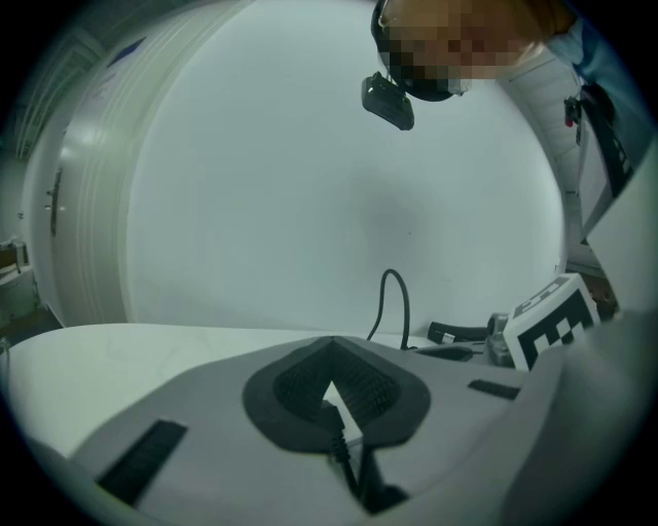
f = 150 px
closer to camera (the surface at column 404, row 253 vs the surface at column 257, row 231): surface at column 257, row 231
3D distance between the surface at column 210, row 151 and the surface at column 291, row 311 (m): 0.36
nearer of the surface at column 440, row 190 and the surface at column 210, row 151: surface at column 210, row 151
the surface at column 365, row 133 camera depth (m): 0.24
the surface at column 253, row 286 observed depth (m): 0.28
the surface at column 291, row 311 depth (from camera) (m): 0.31
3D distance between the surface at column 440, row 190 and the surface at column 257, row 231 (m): 0.38
